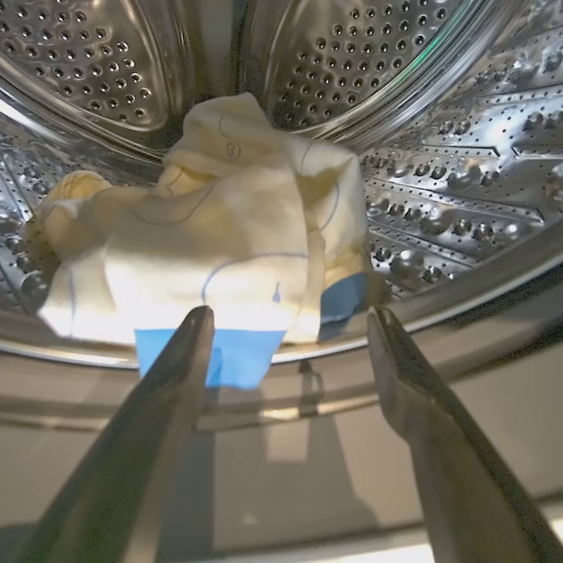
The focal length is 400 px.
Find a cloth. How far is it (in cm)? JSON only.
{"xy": [235, 240], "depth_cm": 15.1}
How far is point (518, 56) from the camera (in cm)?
27.6
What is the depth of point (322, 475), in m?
0.146
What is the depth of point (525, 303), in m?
0.145
